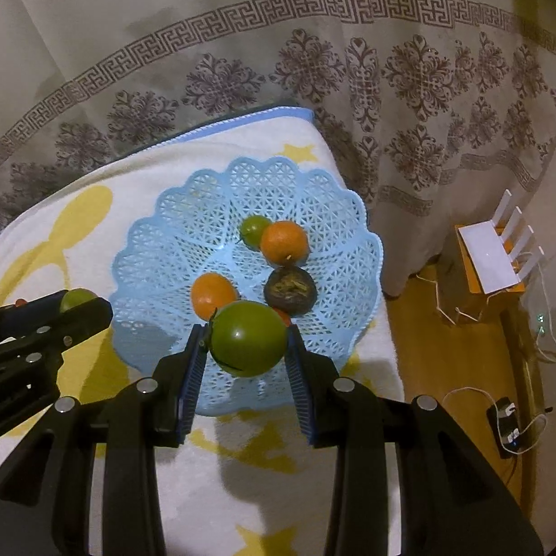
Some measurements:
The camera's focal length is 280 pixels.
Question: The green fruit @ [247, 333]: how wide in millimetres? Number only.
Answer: 29

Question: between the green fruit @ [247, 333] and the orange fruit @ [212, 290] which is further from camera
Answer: orange fruit

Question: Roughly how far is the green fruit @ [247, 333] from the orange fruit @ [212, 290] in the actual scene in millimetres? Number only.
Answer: 115

